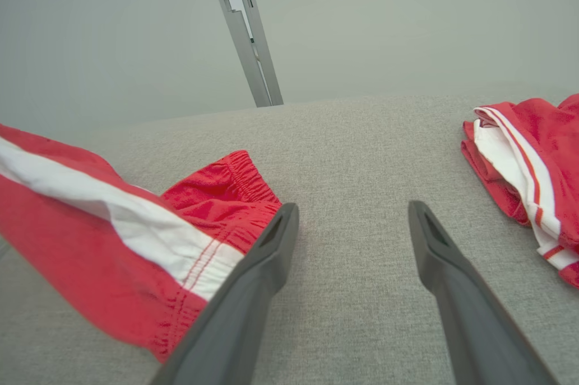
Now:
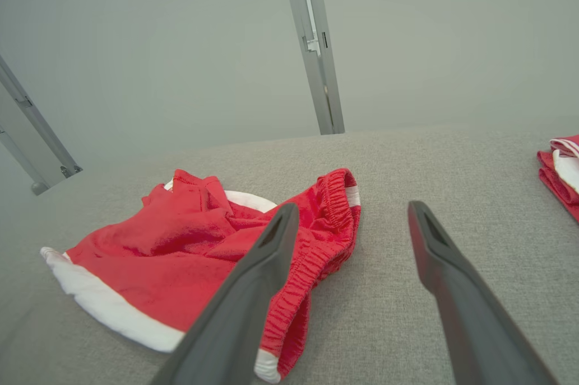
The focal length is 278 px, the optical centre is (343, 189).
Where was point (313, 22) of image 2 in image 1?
out of view
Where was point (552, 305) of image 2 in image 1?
hidden
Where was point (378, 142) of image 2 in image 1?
[299, 116]
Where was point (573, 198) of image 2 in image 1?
[490, 174]
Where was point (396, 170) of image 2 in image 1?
[311, 148]
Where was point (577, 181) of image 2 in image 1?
[496, 155]
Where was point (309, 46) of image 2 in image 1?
[232, 5]
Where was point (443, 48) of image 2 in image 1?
[381, 8]
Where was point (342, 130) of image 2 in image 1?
[278, 100]
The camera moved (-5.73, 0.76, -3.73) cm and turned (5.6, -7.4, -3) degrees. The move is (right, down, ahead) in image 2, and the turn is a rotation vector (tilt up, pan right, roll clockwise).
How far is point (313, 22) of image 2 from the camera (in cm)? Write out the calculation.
In image 1: out of view, so can't triangulate
Estimated depth ≈ 64.1 cm
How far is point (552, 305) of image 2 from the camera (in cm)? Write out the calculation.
In image 1: hidden, so can't triangulate
Estimated depth ≈ 18.1 cm
